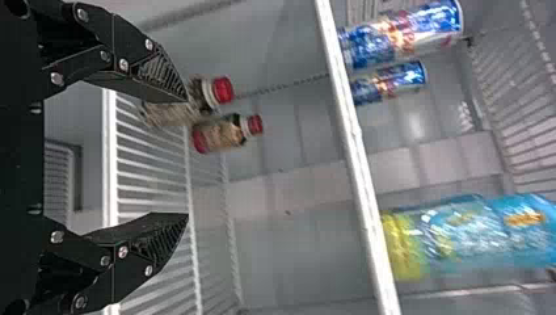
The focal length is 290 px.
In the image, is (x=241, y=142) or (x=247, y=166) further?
(x=247, y=166)

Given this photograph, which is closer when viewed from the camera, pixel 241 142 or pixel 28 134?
pixel 28 134

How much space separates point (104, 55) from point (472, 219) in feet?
1.03

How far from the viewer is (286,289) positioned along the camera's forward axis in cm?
60.6

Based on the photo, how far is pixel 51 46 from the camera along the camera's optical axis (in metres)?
0.10

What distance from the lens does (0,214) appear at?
0.252 feet

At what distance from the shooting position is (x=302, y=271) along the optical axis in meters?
0.61

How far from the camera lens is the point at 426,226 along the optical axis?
276 millimetres

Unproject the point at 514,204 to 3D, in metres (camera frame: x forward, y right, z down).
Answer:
(0.268, 0.221, 0.046)

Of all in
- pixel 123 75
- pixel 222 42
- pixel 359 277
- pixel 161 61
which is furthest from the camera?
pixel 359 277

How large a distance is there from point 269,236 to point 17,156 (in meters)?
0.58

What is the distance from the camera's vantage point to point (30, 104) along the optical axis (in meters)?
0.09

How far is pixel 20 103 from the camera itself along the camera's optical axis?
8.2 cm

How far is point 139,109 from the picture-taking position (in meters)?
0.41

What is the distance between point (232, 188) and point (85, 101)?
0.38m

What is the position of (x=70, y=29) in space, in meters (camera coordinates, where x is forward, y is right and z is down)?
(0.105, -0.079, -0.047)

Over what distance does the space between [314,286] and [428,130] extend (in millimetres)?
404

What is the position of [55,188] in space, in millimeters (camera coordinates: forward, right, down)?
(739, -594, 84)

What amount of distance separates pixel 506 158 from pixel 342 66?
43.9cm

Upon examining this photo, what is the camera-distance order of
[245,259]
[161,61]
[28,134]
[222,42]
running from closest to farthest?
[28,134] → [161,61] → [222,42] → [245,259]

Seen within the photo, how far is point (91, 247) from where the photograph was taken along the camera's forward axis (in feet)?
0.34

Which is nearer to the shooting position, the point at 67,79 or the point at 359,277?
the point at 67,79

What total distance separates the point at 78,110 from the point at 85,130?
0.387 ft
